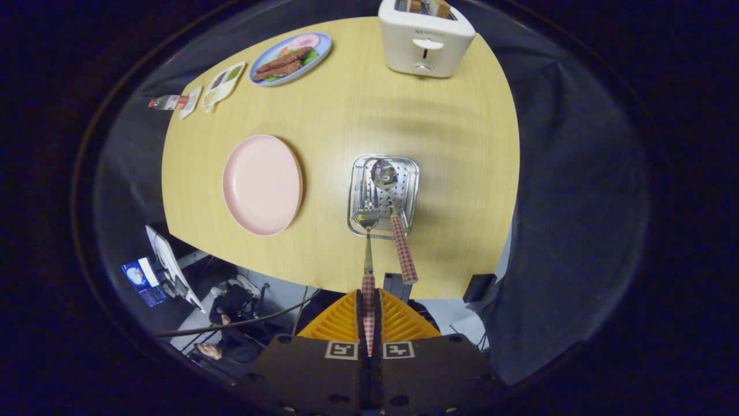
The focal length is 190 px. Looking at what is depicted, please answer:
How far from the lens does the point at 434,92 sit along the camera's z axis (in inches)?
9.55

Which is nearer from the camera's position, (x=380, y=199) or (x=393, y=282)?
(x=380, y=199)

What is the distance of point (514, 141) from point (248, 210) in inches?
21.58

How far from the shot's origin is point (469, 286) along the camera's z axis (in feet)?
1.04

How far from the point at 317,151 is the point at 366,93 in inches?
5.76

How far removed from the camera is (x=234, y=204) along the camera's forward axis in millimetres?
315

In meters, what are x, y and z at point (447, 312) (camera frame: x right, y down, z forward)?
(0.636, 1.013, 1.313)

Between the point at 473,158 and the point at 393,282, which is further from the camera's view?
the point at 393,282

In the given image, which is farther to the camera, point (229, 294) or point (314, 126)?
point (229, 294)

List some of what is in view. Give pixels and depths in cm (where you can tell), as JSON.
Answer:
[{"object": "table", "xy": [450, 133], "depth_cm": 26.0}, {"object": "fork", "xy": [368, 254]}, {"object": "wire cutlery holder", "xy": [384, 195]}, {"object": "pink plate", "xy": [262, 185], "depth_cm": 31.5}]

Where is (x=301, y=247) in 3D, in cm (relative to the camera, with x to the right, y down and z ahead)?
(-14.6, 8.0, 34.3)

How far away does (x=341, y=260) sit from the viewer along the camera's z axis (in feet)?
1.11

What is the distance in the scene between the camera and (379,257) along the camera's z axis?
32.6 cm

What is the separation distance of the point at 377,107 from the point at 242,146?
0.27 m

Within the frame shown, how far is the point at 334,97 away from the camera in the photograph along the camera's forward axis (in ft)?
0.87

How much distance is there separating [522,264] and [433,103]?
43.4 centimetres

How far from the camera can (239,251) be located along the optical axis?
374 mm

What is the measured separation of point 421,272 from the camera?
1.064ft
